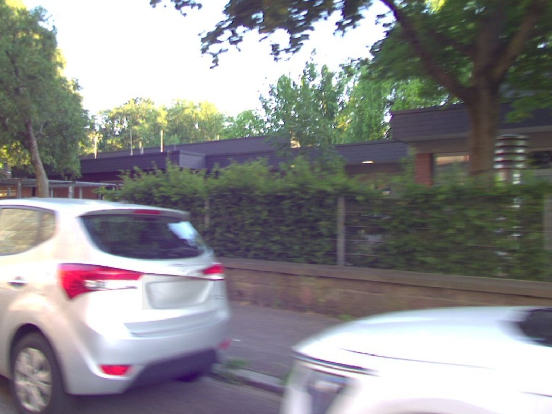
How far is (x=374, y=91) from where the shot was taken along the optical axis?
42.7m

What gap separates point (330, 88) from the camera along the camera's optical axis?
1900 inches

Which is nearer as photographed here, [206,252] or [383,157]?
[206,252]

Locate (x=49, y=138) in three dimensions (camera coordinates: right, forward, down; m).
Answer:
(-7.35, 16.01, -2.17)

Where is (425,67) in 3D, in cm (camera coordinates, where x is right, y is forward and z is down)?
(231, 876, -215)

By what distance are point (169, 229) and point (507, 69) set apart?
5713mm

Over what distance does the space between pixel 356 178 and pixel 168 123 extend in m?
65.0

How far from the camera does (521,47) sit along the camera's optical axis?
7410 mm

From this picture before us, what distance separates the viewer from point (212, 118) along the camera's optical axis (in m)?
69.1

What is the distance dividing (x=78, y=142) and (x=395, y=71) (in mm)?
9262

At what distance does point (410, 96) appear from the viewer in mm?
39017

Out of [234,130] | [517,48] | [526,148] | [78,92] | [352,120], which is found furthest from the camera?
[234,130]

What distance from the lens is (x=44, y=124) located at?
1580 centimetres

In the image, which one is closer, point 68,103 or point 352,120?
point 68,103

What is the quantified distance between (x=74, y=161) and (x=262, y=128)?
132 ft

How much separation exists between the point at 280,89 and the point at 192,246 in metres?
49.4

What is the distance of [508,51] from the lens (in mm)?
7497

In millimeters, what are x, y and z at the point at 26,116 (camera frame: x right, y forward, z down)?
(-6931, 13552, -2457)

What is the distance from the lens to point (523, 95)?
30.9ft

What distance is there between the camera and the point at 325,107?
2189 inches

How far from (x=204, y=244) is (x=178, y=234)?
0.56 metres

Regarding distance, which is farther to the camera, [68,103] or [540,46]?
[68,103]

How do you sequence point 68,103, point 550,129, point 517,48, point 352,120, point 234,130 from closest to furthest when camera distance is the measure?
1. point 517,48
2. point 550,129
3. point 68,103
4. point 352,120
5. point 234,130
